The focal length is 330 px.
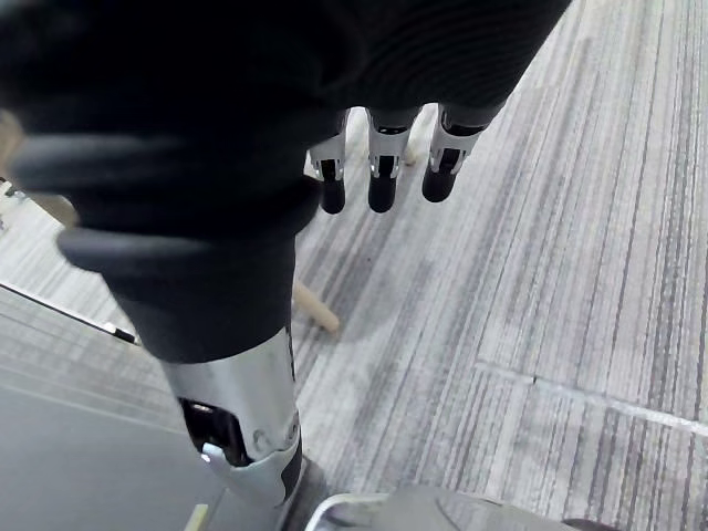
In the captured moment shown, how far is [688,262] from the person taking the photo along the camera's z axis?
0.323 metres

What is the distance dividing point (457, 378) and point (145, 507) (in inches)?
11.94

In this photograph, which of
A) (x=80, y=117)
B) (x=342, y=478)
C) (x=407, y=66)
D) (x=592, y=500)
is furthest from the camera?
(x=342, y=478)

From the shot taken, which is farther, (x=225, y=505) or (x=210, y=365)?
(x=225, y=505)

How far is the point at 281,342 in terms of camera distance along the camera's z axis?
57 millimetres

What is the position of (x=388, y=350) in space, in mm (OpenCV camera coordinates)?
(58, 92, 432)

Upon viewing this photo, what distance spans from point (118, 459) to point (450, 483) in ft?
0.929

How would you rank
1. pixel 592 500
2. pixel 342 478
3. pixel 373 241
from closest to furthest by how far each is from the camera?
pixel 592 500, pixel 342 478, pixel 373 241

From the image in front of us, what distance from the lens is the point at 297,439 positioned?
69 millimetres

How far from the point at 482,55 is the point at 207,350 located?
0.069 m

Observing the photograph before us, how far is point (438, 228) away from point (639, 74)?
35.1 cm

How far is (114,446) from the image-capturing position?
0.224 m

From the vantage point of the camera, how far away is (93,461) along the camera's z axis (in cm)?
21.5

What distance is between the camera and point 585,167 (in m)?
0.432

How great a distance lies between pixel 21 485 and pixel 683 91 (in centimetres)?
75.3

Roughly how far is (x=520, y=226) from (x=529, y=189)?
2.47 inches

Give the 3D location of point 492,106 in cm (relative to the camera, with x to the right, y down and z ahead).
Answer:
(3.7, -4.3, 8.4)

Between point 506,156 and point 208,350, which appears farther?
point 506,156

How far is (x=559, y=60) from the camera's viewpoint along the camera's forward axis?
56.0 cm

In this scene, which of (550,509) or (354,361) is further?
(354,361)

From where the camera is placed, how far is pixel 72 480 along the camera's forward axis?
20.7 cm

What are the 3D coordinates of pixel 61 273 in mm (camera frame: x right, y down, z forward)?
(-1089, -20, 1293)

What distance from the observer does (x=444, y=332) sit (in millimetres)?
406
